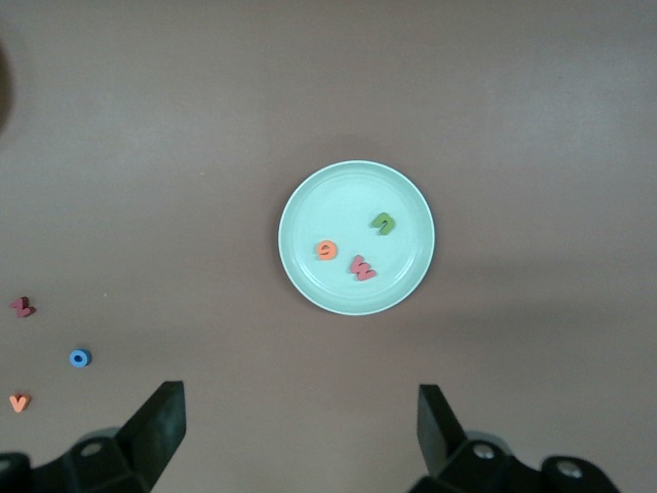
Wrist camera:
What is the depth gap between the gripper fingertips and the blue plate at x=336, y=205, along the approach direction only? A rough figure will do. 37 cm
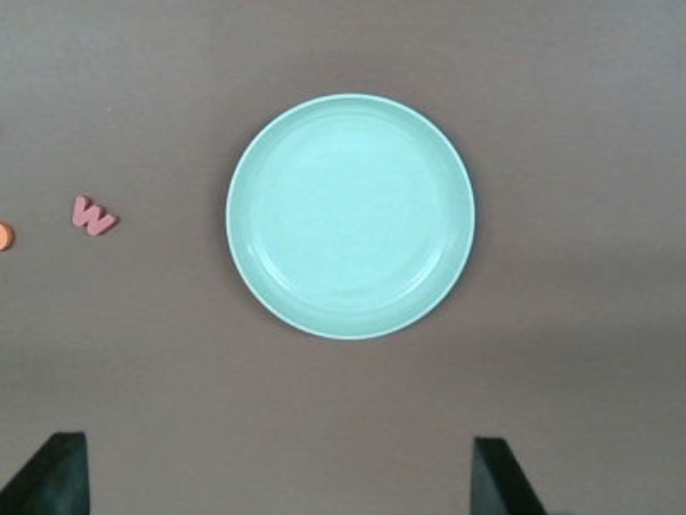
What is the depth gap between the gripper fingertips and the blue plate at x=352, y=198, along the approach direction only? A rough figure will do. 38 cm
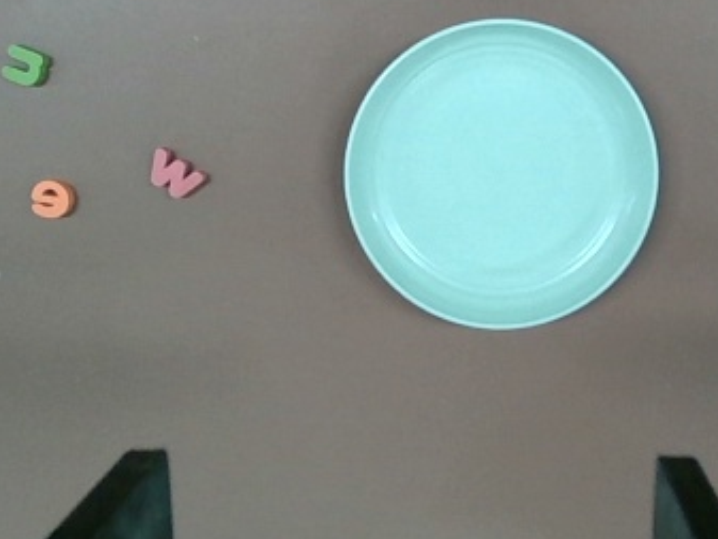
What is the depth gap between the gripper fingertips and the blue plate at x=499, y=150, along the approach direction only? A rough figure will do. 38 cm
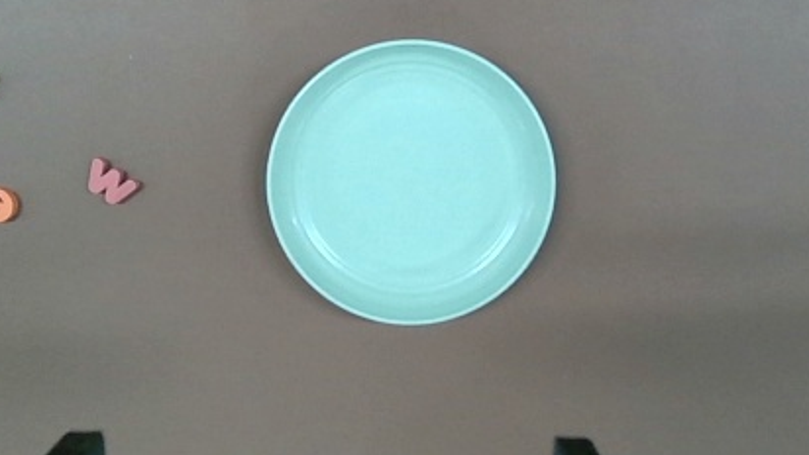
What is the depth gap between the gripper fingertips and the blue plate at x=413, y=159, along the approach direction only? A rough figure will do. 38 cm
